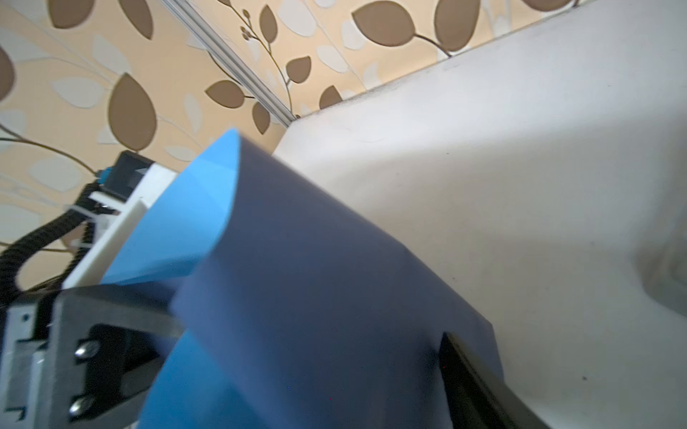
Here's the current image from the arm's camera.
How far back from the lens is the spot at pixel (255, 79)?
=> 68.8 centimetres
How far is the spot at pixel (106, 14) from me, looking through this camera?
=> 49.7 centimetres
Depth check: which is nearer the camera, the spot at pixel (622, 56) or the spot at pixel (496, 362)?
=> The spot at pixel (496, 362)
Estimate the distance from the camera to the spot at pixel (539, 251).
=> 18.6 centimetres
